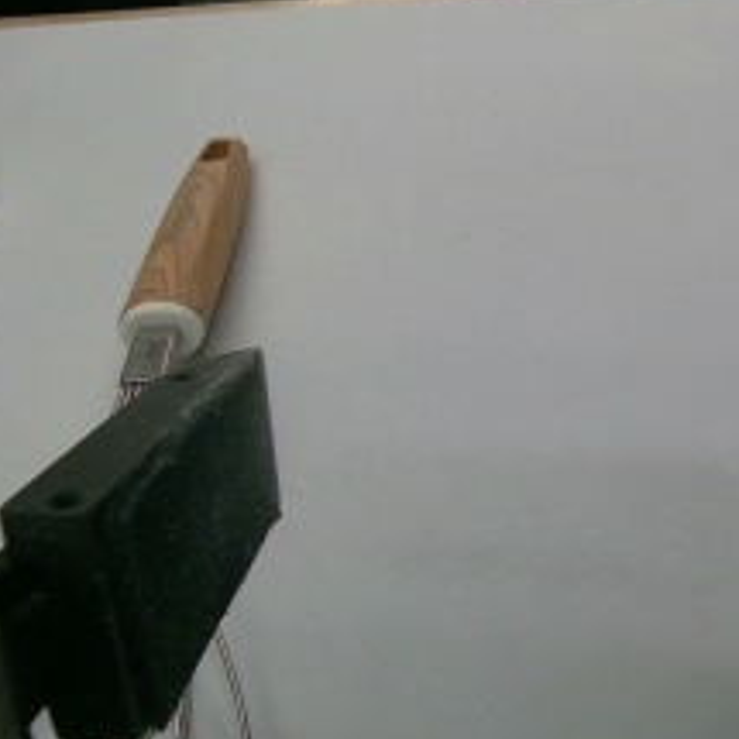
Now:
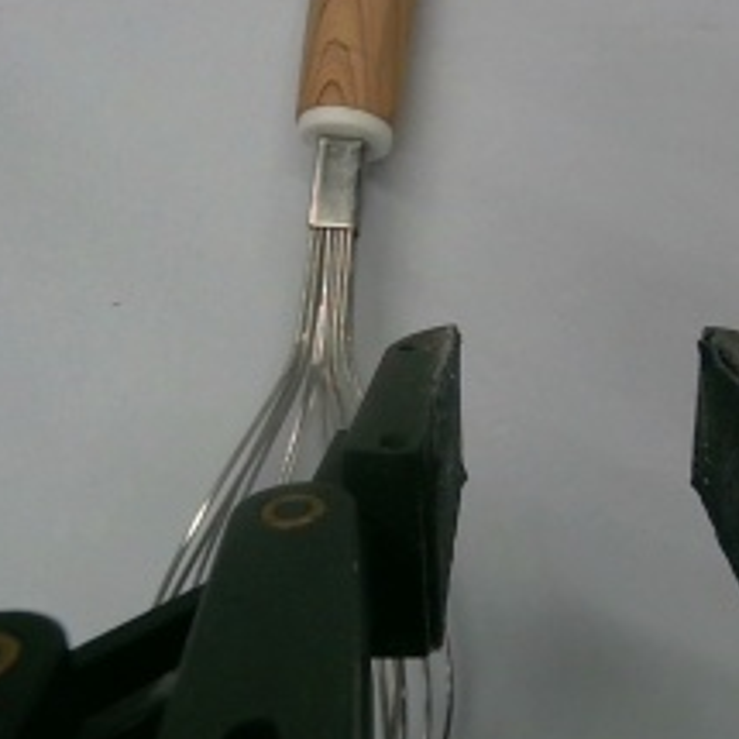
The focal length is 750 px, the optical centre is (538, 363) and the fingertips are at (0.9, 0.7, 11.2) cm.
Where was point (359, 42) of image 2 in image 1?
[174, 266]
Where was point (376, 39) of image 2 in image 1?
[190, 264]
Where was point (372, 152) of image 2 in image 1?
[185, 344]
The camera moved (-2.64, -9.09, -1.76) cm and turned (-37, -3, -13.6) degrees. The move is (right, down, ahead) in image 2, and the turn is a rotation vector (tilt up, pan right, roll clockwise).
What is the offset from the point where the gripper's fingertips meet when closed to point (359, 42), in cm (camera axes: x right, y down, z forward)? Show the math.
In image 1: (174, 266)
Lens distortion: small
With the camera's turn undone = (174, 266) rotated by (37, 3, 13.6) degrees = (196, -488)
Parallax in y = -488 - 42 = -530 px
Pixels from centre = -488 - 363 = -851 px
Depth = (focal length * move down - pixels from centre * move ahead) / parallax = (750 * (-9.09) - (-851) * (-1.76)) / (-530) = (-6817.5 - 1497.76) / (-530) = -8315.26 / (-530) = 15.7 cm
Right of the camera = (x - centre x) * depth / focal length = (359 - 538) * 15.7 / 750 = -3.7 cm
Down from the camera = (y - centre y) * depth / focal length = (42 - 363) * 15.7 / 750 = -6.7 cm
From the fingertips = (right, down, depth) - fingertips = (-3.7, -6.7, 15.7) - (0.9, 0.7, 11.2) = (-4.6, -7.4, 4.5) cm
Between the fingers? no
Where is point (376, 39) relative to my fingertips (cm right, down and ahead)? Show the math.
In image 1: (190, 264)
Lens distortion: small
With the camera's turn undone = (190, 264) rotated by (37, 3, 13.6) degrees = (218, -486)
Parallax in y = -486 - 39 = -525 px
Pixels from centre = -486 - 363 = -849 px
Depth = (focal length * move down - pixels from centre * move ahead) / parallax = (750 * (-9.09) - (-849) * (-1.76)) / (-525) = (-6817.5 - 1494.24) / (-525) = -8311.74 / (-525) = 15.8 cm
Right of the camera = (x - centre x) * depth / focal length = (376 - 538) * 15.8 / 750 = -3.4 cm
Down from the camera = (y - centre y) * depth / focal length = (39 - 363) * 15.8 / 750 = -6.8 cm
From the fingertips = (right, down, depth) - fingertips = (-3.4, -6.8, 15.8) - (0.9, 0.7, 11.2) = (-4.3, -7.5, 4.6) cm
Between the fingers? no
